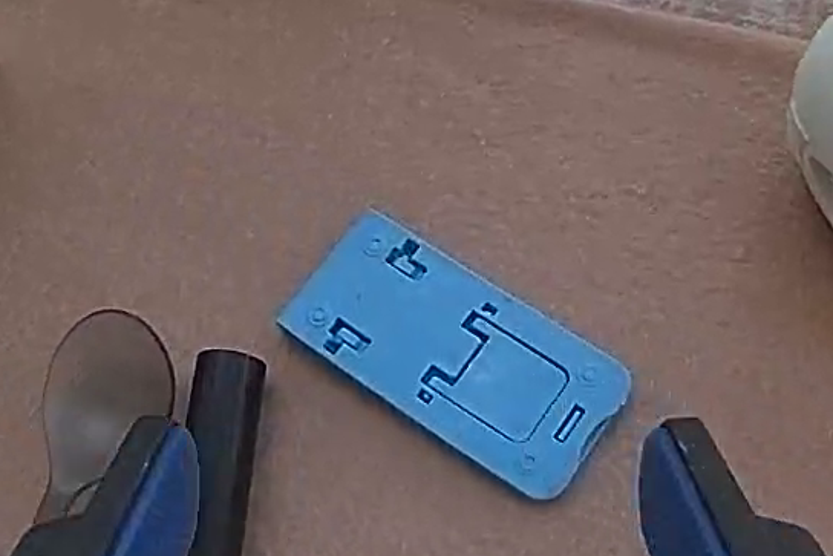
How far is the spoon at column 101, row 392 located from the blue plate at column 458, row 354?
8.5 cm

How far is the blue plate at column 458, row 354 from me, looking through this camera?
21.0 cm

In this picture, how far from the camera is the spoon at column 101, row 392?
21.4 cm

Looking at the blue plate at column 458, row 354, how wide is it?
3.7 cm

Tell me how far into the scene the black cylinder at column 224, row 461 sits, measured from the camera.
19.7 cm

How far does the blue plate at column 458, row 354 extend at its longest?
7.7 cm

